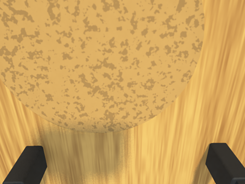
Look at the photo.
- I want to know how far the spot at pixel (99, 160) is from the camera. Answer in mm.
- roughly 119 millimeters
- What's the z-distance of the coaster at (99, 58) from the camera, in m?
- roughly 0.087 meters
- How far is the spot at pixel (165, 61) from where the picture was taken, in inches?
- roughly 3.5 inches
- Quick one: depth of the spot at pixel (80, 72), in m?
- roughly 0.090 meters
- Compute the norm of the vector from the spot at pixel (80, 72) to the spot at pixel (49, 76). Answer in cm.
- roughly 1.4 centimeters
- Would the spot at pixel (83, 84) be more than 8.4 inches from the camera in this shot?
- no
